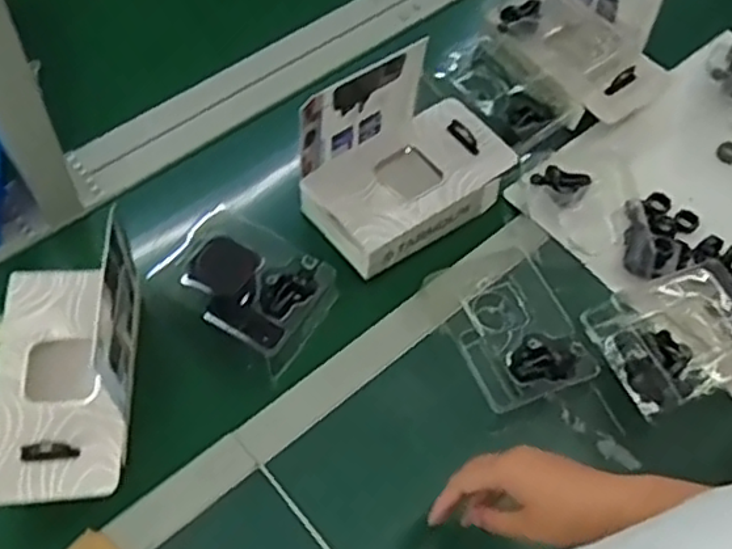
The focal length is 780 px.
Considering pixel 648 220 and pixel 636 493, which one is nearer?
pixel 636 493

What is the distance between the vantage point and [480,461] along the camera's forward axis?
590 millimetres

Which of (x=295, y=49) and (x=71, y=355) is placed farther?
(x=295, y=49)

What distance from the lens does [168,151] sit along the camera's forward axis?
1.336 metres

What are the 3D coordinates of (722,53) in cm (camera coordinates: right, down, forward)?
(46.5, -29.0, 103.1)

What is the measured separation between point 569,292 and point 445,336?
143 mm

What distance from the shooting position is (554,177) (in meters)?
0.873

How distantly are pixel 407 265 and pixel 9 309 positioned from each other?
39.5cm

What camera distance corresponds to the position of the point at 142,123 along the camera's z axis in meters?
1.354

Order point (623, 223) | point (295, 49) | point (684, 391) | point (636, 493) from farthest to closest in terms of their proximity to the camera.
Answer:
point (295, 49) → point (623, 223) → point (684, 391) → point (636, 493)

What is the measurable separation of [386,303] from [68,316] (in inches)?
12.25

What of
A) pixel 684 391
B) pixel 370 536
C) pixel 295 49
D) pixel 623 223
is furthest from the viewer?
pixel 295 49

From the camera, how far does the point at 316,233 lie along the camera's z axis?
85.6 cm

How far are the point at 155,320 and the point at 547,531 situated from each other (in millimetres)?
456

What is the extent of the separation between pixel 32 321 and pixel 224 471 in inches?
8.96

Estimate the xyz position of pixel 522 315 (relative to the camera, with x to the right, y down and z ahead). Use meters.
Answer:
(0.157, 0.041, 0.790)

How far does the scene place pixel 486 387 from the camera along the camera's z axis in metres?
0.744

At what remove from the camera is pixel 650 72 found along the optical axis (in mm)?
964

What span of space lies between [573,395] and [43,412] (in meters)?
0.494

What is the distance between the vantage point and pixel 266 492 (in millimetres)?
707

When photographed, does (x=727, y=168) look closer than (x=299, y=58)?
Yes

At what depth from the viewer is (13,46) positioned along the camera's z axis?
62.4 centimetres

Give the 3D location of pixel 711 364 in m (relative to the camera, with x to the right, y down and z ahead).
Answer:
(0.319, 0.083, 0.739)
